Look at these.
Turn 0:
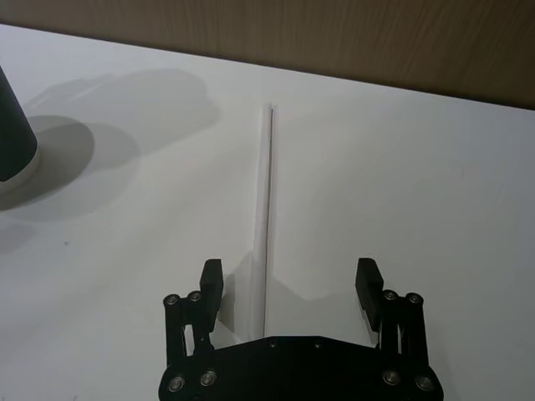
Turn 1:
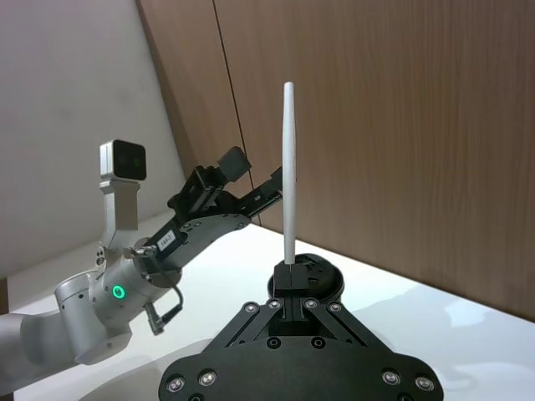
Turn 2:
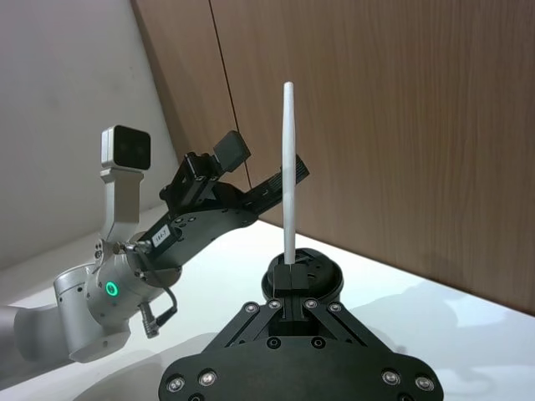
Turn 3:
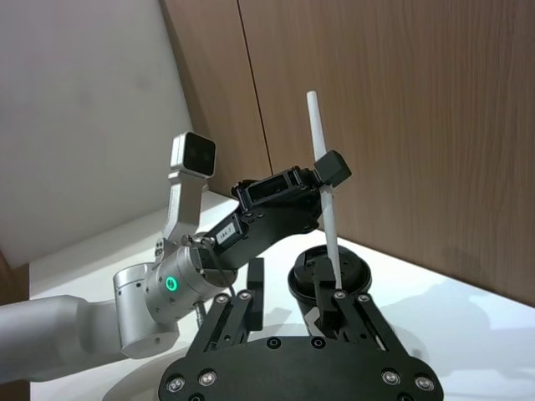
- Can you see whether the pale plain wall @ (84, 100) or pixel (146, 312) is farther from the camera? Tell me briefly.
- Probably the pale plain wall @ (84, 100).
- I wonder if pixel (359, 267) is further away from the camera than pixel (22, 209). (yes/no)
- no
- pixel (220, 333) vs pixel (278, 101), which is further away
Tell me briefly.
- Pixel (278, 101) is further.
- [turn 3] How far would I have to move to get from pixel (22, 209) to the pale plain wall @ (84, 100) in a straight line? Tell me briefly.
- Looks like 11.9 inches.
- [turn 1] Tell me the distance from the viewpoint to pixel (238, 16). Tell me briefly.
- The camera is 22.9 inches from pixel (238, 16).
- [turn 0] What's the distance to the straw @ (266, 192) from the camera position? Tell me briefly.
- The camera is 9.0 inches from the straw @ (266, 192).
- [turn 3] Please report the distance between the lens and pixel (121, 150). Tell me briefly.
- Around 34.5 inches.
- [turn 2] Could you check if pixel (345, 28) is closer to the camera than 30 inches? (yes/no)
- yes
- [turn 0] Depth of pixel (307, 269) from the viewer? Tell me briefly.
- The camera is 7.7 inches from pixel (307, 269).
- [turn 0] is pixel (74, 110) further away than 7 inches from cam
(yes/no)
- yes
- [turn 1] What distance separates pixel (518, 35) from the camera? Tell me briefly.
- Roughly 11.9 inches from the viewpoint.
